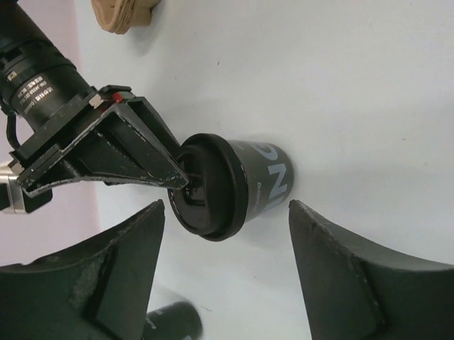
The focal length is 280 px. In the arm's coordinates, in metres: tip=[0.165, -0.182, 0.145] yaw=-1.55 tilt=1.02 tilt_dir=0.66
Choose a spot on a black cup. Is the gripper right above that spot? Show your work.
Black cup: at (240, 178)
Going straight down, the gripper lands at: (333, 177)
Gap right in the image: about -0.026 m
Gap up in the image: about 0.008 m
Image right, in the arm's axes = (cos(yaw), sin(yaw)) = (cos(-1.55), sin(-1.55)) = (0.021, -1.000)
Image up, in the arm's axes = (-sin(yaw), cos(yaw)) = (1.000, 0.021)
Move = gap right * image right + gap up * image up = -0.026 * (0.021, -1.000) + 0.008 * (1.000, 0.021) = (0.007, 0.026) m
New position = tip + move = (0.165, -0.182) + (0.007, 0.026) = (0.172, -0.156) m
Length of the move = sqrt(0.007^2 + 0.026^2) = 0.027 m
Lined up (within 0.02 m)? 0.027 >= 0.02, so no
